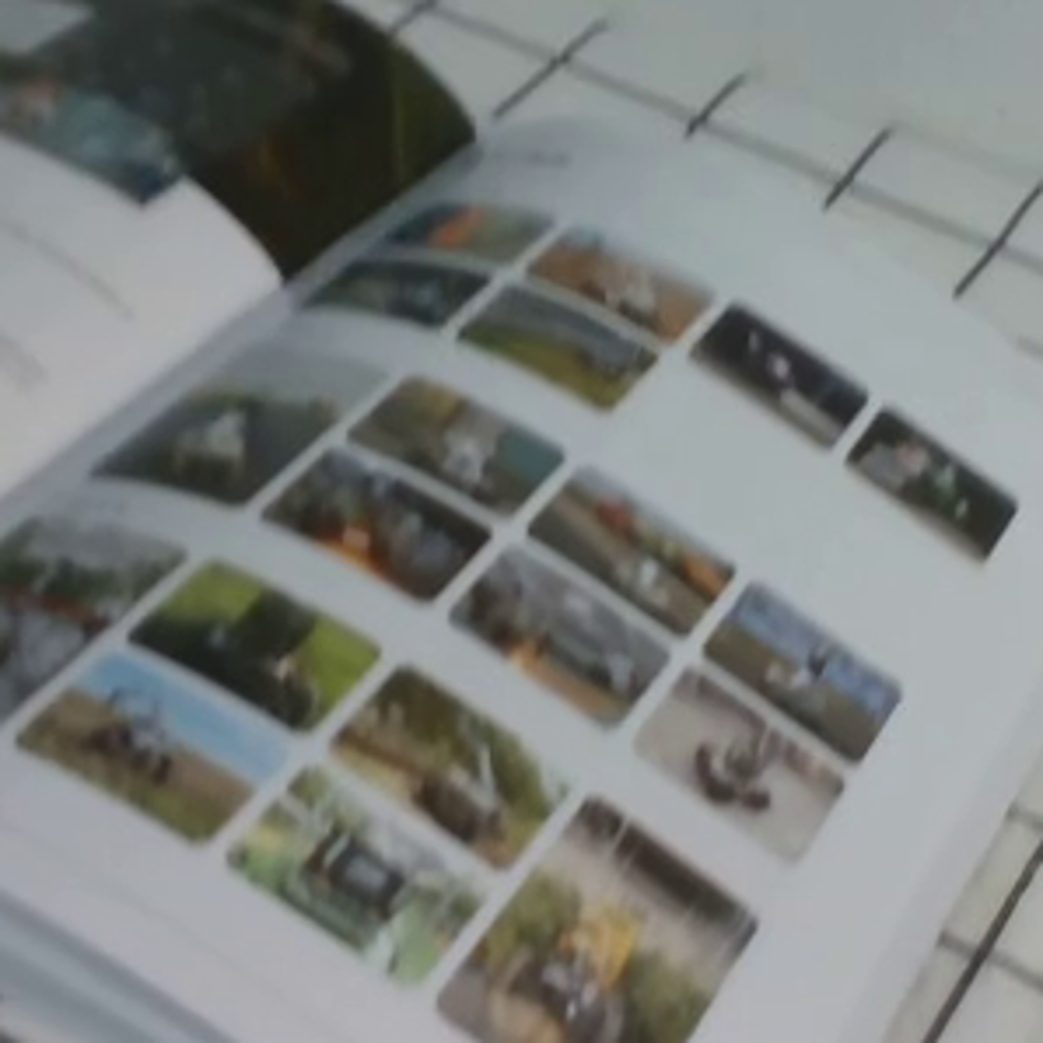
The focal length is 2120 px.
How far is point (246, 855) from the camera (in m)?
0.36
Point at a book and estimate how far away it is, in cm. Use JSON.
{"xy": [421, 610], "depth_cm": 41.3}
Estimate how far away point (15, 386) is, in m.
0.45
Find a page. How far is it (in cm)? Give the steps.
Position in the image: (516, 698)
Opposite edges: (137, 416), (938, 917)
Apparent size = sqrt((938 - 137)^2 + (917 - 416)^2) = 945 px
Actual size: about 19.8 cm
Depth = focal length * actual size / apparent size = 2120 * 19.8 / 945 = 44.4 cm
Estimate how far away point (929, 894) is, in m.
0.42
